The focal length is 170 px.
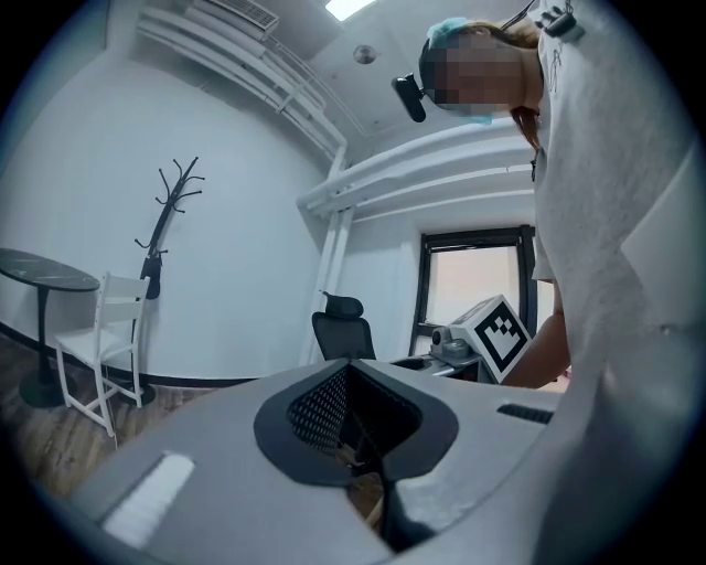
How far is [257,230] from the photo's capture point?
1423 millimetres

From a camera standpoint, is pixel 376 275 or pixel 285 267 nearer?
pixel 376 275

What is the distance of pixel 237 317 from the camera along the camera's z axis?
50.77 inches

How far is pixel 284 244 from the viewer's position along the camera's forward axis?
1.640 meters

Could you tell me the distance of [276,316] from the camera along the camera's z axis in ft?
5.148

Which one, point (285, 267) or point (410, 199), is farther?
point (285, 267)

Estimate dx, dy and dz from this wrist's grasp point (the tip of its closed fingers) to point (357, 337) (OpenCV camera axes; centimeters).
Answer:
(4.0, 34.0, 93.9)

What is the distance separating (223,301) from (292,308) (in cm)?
69.7

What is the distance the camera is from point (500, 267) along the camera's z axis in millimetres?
1093

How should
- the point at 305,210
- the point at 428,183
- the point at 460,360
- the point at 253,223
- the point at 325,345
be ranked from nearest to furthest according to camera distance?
the point at 460,360
the point at 325,345
the point at 428,183
the point at 253,223
the point at 305,210

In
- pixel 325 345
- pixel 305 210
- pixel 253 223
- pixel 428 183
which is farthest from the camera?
pixel 305 210

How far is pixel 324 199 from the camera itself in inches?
66.75

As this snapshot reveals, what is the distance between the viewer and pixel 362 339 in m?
1.075

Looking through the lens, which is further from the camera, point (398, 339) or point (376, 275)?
point (376, 275)

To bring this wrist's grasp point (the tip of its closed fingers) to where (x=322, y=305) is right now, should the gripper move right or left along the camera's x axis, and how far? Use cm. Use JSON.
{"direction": "left", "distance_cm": 27.5}

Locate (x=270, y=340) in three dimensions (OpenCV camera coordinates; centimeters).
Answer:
(-79.6, 63.5, 151.3)

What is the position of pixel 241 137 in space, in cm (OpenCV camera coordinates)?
(-107.9, -137.9, 117.1)

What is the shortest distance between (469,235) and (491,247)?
21.9cm

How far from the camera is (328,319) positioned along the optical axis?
935 mm

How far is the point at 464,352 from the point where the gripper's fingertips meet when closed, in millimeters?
117

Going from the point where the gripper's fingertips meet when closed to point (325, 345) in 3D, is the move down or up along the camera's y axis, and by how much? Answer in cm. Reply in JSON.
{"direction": "down", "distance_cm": 30.0}

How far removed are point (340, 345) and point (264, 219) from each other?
1357mm

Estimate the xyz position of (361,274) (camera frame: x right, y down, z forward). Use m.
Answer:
(0.103, -0.027, 1.600)

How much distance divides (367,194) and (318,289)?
3.256 feet

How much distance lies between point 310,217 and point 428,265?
1.405 meters

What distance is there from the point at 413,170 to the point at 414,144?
0.224 meters

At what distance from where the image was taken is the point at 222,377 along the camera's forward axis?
3.714 ft
